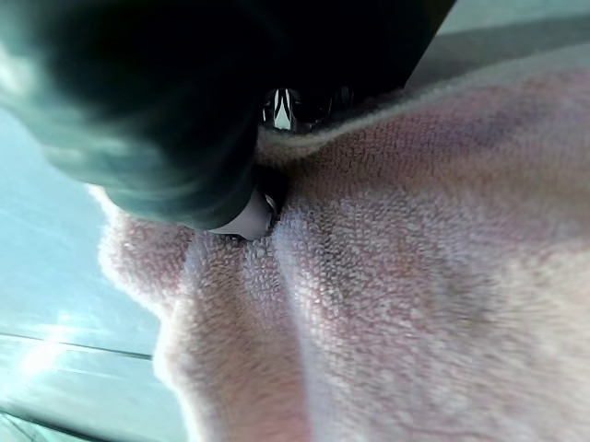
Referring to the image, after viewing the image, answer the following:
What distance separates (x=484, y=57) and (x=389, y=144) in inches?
2.71

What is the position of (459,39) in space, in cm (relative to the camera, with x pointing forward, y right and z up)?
(11.4, 7.0, 7.7)

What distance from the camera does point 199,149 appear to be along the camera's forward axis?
0.200 feet

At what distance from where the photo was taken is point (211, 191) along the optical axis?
0.243ft

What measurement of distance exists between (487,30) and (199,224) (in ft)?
0.437

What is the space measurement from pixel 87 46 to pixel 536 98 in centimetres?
14.4

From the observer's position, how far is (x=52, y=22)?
0.037m

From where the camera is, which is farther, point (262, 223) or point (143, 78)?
point (262, 223)

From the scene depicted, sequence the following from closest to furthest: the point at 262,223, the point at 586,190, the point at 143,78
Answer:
1. the point at 143,78
2. the point at 262,223
3. the point at 586,190

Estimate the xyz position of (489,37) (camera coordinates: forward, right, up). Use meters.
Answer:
(0.114, 0.083, 0.078)

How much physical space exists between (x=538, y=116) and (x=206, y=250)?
0.424 feet

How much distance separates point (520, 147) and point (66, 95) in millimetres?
134

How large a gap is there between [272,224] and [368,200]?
0.028 meters

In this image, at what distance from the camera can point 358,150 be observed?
8.7cm

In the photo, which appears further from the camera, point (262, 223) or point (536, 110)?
point (536, 110)

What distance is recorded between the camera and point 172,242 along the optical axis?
0.279ft

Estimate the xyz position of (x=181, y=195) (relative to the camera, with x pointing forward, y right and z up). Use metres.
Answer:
(0.070, -0.024, 0.009)

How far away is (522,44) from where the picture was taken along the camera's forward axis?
0.114 metres

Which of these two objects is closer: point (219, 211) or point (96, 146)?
point (96, 146)

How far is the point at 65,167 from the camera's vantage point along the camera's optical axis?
0.061m

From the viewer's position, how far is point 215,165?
68mm

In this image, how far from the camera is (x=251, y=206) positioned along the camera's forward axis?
7.6 cm

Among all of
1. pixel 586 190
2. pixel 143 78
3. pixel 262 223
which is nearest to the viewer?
pixel 143 78
